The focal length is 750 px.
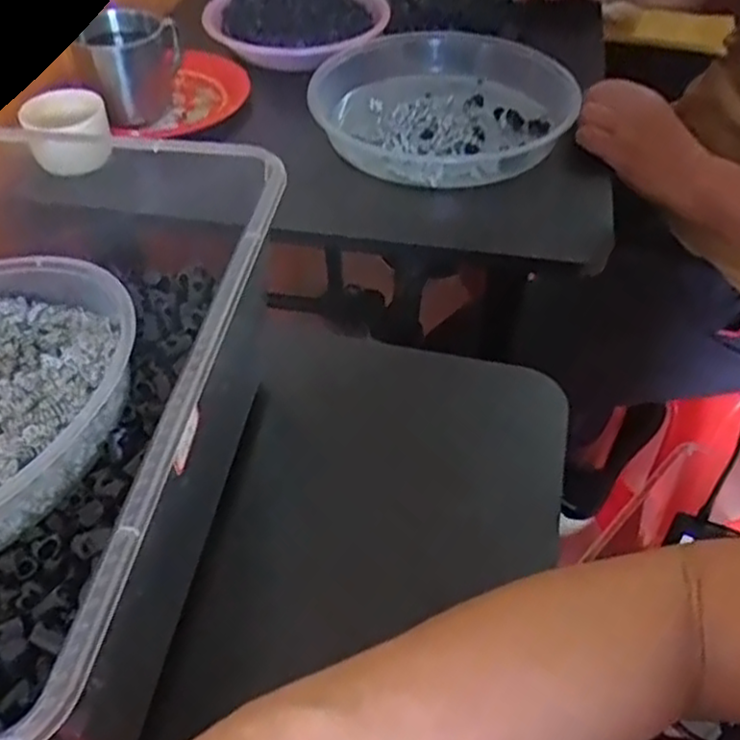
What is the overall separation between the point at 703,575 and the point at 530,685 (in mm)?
91

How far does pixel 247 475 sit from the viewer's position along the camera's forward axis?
1.409 ft

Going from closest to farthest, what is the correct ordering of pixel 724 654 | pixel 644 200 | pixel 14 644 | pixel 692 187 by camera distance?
pixel 14 644 → pixel 724 654 → pixel 692 187 → pixel 644 200

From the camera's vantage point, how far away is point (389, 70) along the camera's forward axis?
68.6 centimetres

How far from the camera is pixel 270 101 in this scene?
2.343 feet

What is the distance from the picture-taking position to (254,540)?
16.88 inches

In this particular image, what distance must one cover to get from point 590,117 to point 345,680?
52.2 centimetres

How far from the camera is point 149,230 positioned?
1.969 feet

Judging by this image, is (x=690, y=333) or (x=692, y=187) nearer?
(x=692, y=187)

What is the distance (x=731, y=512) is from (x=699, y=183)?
849mm

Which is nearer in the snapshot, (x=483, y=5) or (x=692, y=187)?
(x=692, y=187)

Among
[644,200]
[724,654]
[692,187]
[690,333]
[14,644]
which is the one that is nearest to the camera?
[14,644]

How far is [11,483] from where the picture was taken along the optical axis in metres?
0.314

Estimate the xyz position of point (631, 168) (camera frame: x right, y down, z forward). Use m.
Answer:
(0.229, -0.176, 0.652)

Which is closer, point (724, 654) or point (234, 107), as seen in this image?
point (724, 654)

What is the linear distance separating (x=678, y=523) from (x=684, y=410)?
15.6 centimetres

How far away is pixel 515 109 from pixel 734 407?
18.96 inches

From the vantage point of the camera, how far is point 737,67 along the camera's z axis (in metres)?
0.688

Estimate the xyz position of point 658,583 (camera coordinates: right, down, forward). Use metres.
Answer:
(0.124, 0.092, 0.319)

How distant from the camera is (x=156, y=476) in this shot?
0.806 ft

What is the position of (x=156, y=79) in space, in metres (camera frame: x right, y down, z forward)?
(-0.191, -0.260, 0.666)

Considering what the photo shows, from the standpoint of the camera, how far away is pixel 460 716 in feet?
0.940

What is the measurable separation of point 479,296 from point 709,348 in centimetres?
32.1
